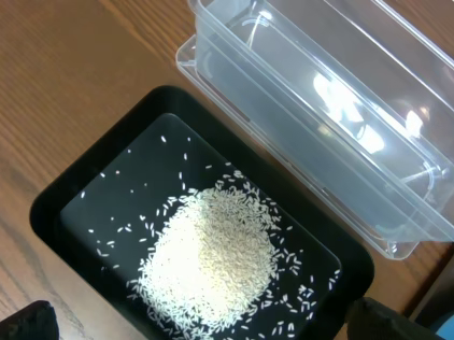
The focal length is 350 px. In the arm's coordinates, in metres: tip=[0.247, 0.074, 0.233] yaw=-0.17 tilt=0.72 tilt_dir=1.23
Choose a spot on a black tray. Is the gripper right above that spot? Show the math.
Black tray: pixel (127, 195)
Going straight down, the gripper lands at: (161, 293)
Error right in the image ≈ -0.036 m
Error up in the image ≈ 0.093 m
Image right, in the arm's axes = (cos(yaw), sin(yaw)) = (cos(-0.17), sin(-0.17)) = (0.986, -0.169)
Image up, in the arm's axes = (-sin(yaw), cos(yaw)) = (0.169, 0.986)
Move = error right · image right + error up · image up = -0.036 · (0.986, -0.169) + 0.093 · (0.169, 0.986) = (-0.020, 0.098) m
New position = tip + move = (0.247, 0.074) + (-0.020, 0.098) = (0.227, 0.172) m
Length of the move = √((-0.020)² + 0.098²) = 0.100 m
Lined up (within 0.02 m)? 0.100 ≥ 0.02, so no
